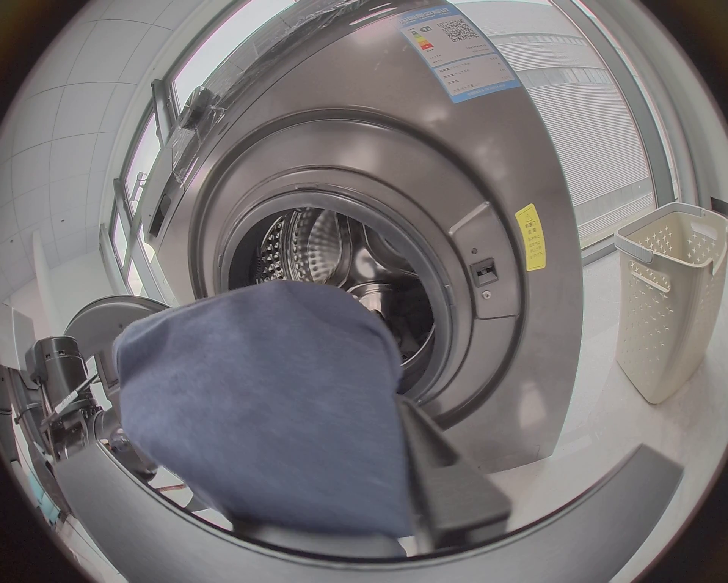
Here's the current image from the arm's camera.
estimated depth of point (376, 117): 5.0 inches
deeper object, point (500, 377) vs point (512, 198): point (500, 377)
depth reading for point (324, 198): 6.5 inches
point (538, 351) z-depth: 6.3 inches
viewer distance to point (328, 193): 6.5 inches
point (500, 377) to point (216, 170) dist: 16.3 inches
